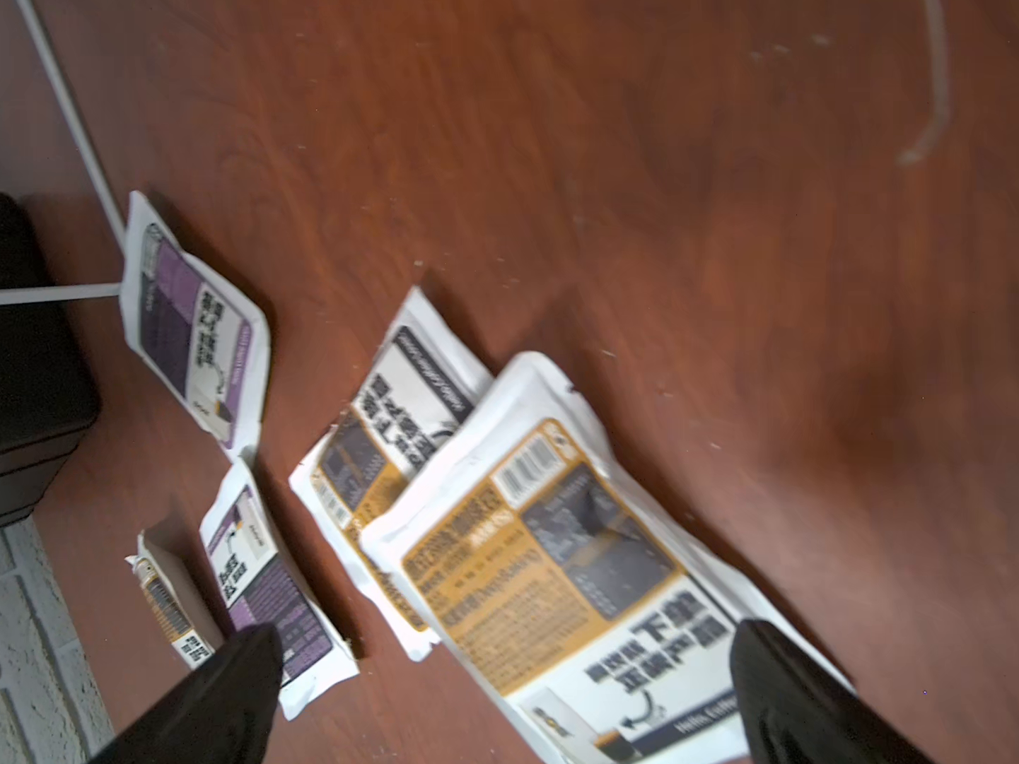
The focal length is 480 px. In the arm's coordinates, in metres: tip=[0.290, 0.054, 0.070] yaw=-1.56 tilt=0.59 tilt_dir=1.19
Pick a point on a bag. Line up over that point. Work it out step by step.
Bag: at (585, 608)
Spot straight below the gripper: (597, 539)
Offset right in the picture ≈ -0.003 m
Offset up in the picture ≈ -0.023 m
Picture right, in the arm's axes = (cos(yaw), sin(yaw)) = (cos(-1.56), sin(-1.56)) = (0.011, -1.000)
Picture up, in the arm's axes = (-sin(yaw), cos(yaw)) = (1.000, 0.011)
Move = offset right × picture right + offset up × picture up = -0.003 × (0.011, -1.000) + (-0.023) × (1.000, 0.011) = (-0.023, 0.003) m
New position = tip + move = (0.290, 0.054) + (-0.023, 0.003) = (0.267, 0.057) m
Length of the move = √((-0.023)² + 0.003²) = 0.023 m
Lined up before moving (within 0.02 m)? 0.023 ≥ 0.02, so no
